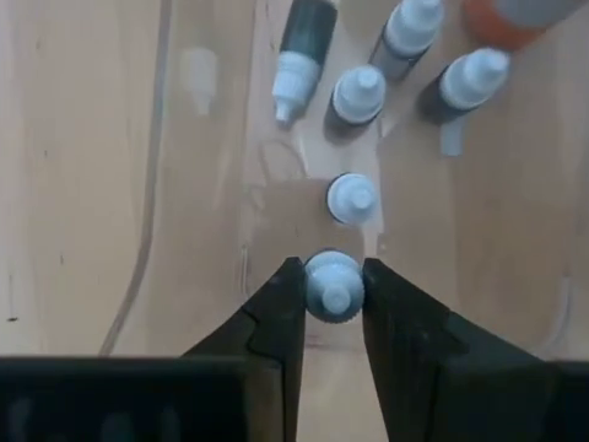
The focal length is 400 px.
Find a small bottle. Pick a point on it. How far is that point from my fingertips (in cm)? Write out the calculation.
Where the fingertips would meet: at (329, 290), depth ~ 10.9 cm
Small bottle: at (411, 26), depth ~ 14.3 cm
Forward = object depth - fingertip depth = 14.3 - 10.9 = 3.4 cm
Right of the fingertips ~ 3.3 cm
Down from the fingertips ~ -8.9 cm
Total distance = sqrt(forward**2 + right**2 + down**2) = sqrt(3.4**2 + 3.3**2 + (-8.9)**2) = 10.1 cm
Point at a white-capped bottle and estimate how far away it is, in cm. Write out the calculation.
Location: (357, 98)
Edges: (332, 96), (380, 110)
Size in pixels = sqrt((380 - 332)**2 + (110 - 96)**2) = 50 px
Real size ~ 1.9 cm
Distance from the camera = focal length * real size / size in pixels = 400 * 1.9 / 50 = 15.2 cm
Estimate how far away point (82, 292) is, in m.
0.180
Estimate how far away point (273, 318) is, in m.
0.071
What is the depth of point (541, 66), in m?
0.183
